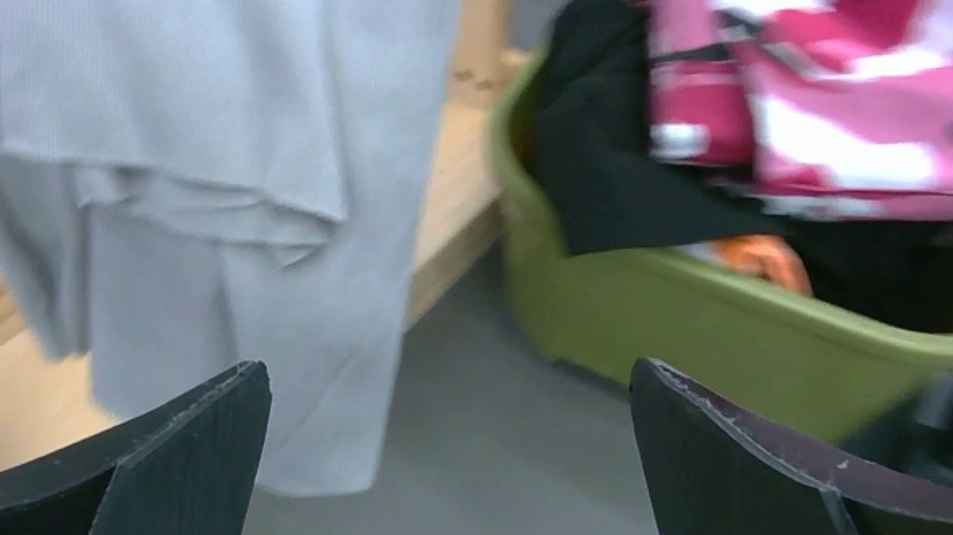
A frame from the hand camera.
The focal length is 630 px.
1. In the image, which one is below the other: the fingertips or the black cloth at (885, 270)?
The fingertips.
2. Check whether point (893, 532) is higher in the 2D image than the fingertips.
No.
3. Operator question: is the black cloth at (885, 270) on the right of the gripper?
Yes.
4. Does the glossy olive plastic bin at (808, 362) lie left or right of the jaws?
Right.
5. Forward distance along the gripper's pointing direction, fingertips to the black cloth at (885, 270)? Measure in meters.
0.143m.
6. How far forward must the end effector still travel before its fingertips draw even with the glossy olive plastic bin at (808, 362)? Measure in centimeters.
8.4cm.
